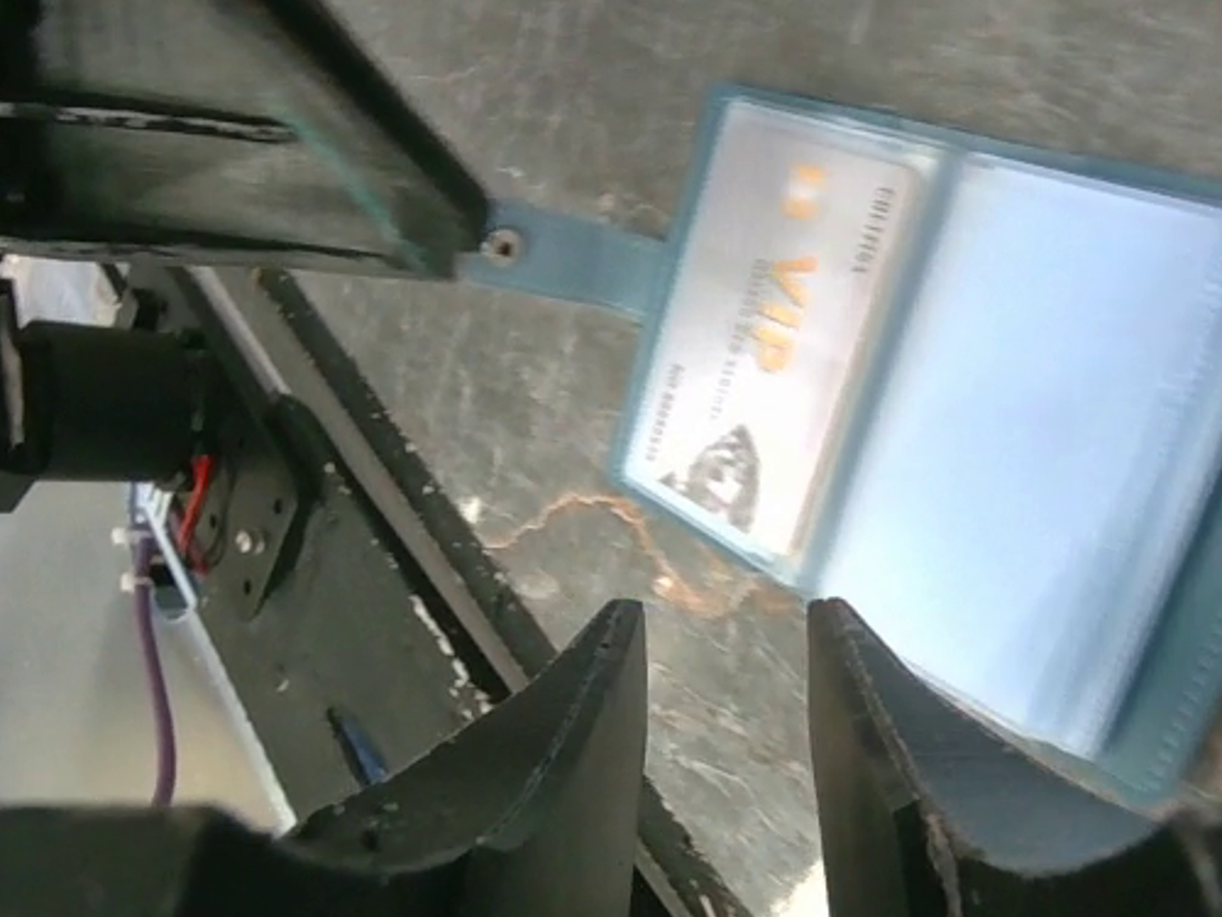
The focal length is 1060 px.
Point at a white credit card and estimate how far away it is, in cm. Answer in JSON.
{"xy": [815, 187], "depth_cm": 22.7}
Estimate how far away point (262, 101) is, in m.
0.180
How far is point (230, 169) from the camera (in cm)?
18.5
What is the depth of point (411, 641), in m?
0.345
